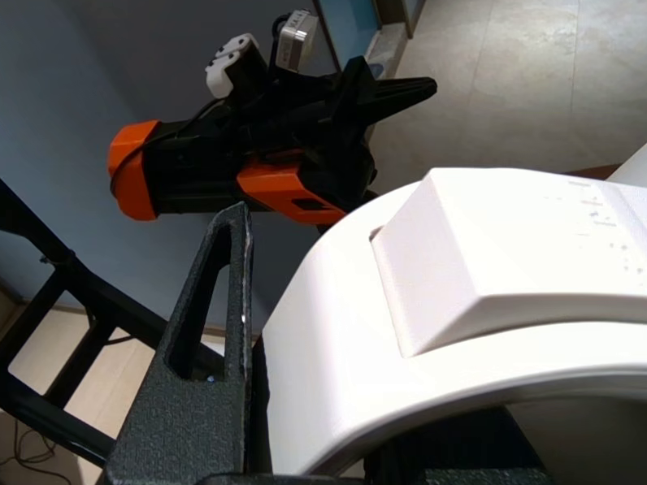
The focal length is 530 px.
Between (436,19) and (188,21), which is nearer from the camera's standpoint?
(188,21)

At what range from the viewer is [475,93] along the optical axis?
2.128 m

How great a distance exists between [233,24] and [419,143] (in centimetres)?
101.9

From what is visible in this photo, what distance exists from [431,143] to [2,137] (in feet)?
4.721

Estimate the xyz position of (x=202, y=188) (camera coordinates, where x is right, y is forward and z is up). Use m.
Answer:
(-0.159, 0.680, 0.072)

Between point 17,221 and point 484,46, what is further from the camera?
point 484,46

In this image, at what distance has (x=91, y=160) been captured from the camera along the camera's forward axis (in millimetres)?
1045

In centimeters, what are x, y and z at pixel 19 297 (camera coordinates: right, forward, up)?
(-132.8, 214.9, -24.2)

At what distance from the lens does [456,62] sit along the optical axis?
234.4cm

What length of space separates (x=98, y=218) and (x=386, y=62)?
157.5 centimetres

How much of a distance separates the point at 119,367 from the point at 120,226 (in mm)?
743

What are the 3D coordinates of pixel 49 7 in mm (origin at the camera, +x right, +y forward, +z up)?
(-425, 767, 368)

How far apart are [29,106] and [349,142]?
75.5cm

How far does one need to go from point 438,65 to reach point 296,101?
6.529 ft

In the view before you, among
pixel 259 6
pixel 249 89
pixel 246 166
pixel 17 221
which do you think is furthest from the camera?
pixel 259 6

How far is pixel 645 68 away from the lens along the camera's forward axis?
1.905 metres

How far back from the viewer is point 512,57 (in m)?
2.218

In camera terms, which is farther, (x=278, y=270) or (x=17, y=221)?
(x=278, y=270)

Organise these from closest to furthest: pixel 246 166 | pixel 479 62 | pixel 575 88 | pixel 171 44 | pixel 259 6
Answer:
pixel 246 166 < pixel 171 44 < pixel 259 6 < pixel 575 88 < pixel 479 62

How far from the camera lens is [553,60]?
2114 mm

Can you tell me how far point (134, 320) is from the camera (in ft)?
1.129

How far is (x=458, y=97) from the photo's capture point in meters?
2.149

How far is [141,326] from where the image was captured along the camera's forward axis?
34.8 centimetres
